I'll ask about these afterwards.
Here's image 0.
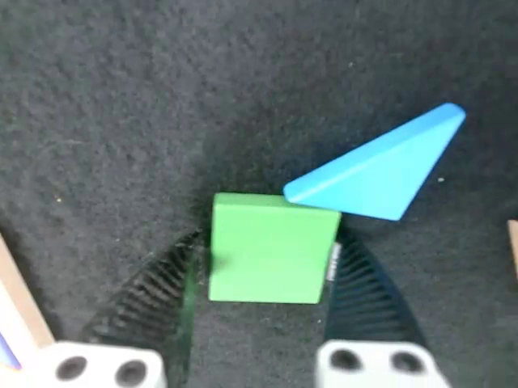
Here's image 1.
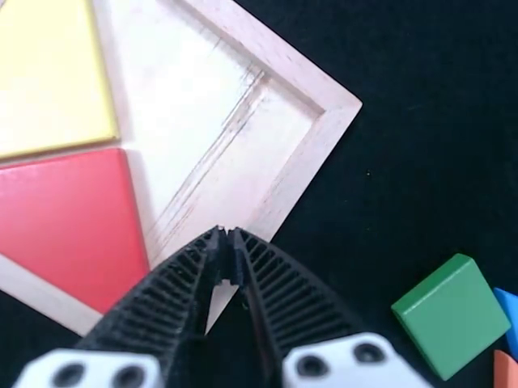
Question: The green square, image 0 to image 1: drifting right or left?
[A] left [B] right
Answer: B

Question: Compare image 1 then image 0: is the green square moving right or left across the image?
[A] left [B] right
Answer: A

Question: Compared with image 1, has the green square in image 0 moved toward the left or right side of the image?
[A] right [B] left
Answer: B

